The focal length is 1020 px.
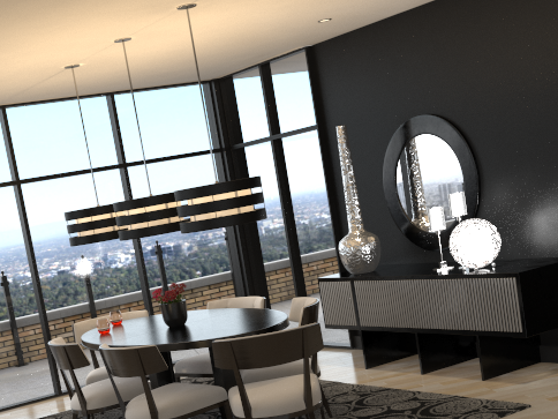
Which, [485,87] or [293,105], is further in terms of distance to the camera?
[293,105]

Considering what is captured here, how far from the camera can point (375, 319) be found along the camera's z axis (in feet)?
26.7

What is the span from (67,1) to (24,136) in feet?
13.7

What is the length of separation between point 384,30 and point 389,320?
7.61 feet

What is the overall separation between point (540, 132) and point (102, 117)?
432cm

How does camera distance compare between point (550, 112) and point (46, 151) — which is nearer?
point (550, 112)

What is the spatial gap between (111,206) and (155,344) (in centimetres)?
162

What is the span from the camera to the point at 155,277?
10.1 metres

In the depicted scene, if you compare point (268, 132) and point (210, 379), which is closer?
point (210, 379)

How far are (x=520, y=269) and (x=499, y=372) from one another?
2.68 ft

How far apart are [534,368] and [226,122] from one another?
438 cm

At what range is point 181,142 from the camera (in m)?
10.3

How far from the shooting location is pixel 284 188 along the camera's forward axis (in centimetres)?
992

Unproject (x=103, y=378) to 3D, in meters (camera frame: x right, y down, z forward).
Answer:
(-1.33, 1.27, 7.56)

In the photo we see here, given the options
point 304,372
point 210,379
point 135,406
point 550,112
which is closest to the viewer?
point 304,372

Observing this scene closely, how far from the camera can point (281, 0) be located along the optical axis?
6.73 meters

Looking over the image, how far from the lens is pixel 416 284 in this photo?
7.69m

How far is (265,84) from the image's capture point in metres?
9.88

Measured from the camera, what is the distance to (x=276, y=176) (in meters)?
9.93

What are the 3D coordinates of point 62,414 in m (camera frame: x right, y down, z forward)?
(-1.82, 1.71, 8.33)

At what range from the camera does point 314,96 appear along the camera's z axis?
30.5 ft

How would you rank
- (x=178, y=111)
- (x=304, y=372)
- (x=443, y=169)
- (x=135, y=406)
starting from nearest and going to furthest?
(x=304, y=372), (x=135, y=406), (x=443, y=169), (x=178, y=111)

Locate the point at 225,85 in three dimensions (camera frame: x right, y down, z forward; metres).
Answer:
(-0.55, -1.23, 10.51)
